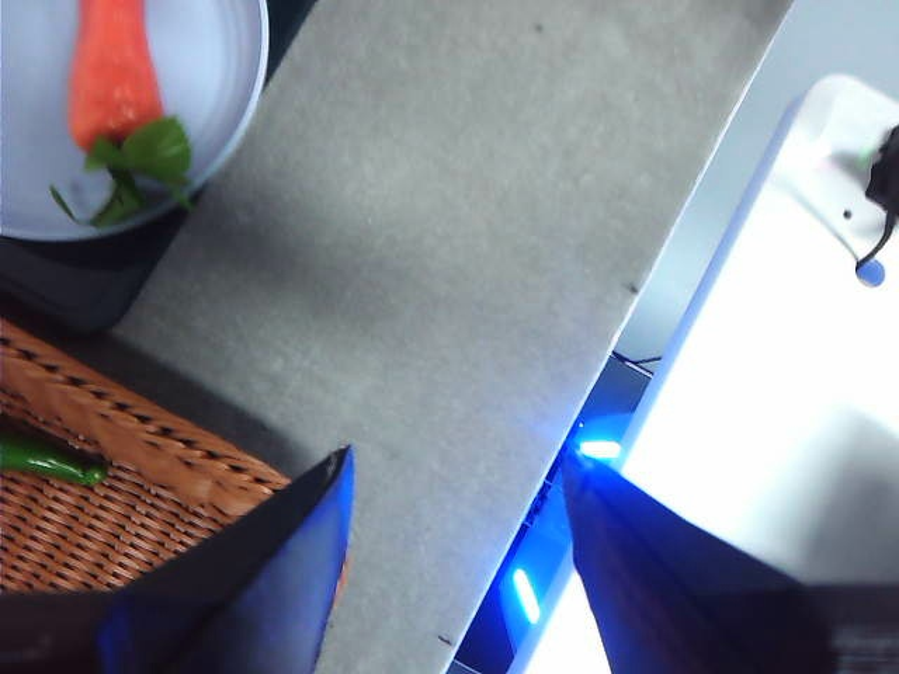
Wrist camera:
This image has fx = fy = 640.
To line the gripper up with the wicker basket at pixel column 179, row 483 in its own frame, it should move 137 millimeters left and 103 millimeters down.
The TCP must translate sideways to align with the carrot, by 176 millimeters left.
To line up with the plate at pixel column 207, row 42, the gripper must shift left.
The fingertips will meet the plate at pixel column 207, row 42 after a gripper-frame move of 140 millimeters left, 100 millimeters up and 283 millimeters forward.
